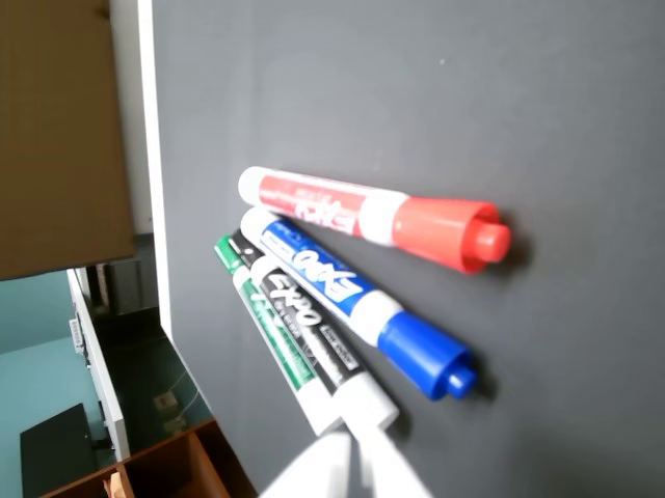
How far into the scene is pixel (590,453), counting from the camera? I need it in cm.
Answer: 7.8
Is the gap between the camera and the green marker located at (265,326) smaller than 38 centimeters?
Answer: yes
Say whether pixel (239,171) is located less than 10 centimeters from the camera that shot this.
Answer: no
